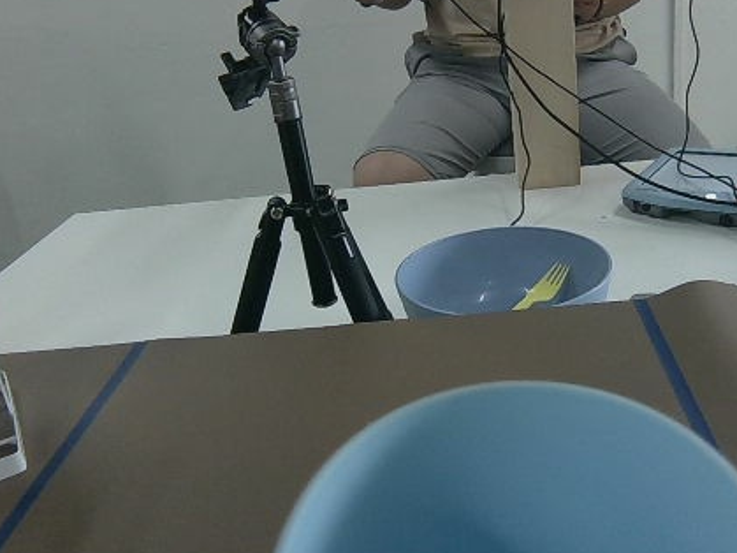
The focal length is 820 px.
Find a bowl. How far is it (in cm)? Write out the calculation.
Pixel: (481, 272)
Opposite edges: (395, 278), (609, 259)
Size in the image = √((609 − 395)² + (278 − 259)²) = 215 px
Physical size ≈ 19.5 cm
Depth = focal length × physical size / size in the image = 820 × 19.5 / 215 = 74.4 cm
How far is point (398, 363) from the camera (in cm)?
58.8
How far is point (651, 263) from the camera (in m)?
0.937
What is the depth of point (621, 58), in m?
1.581
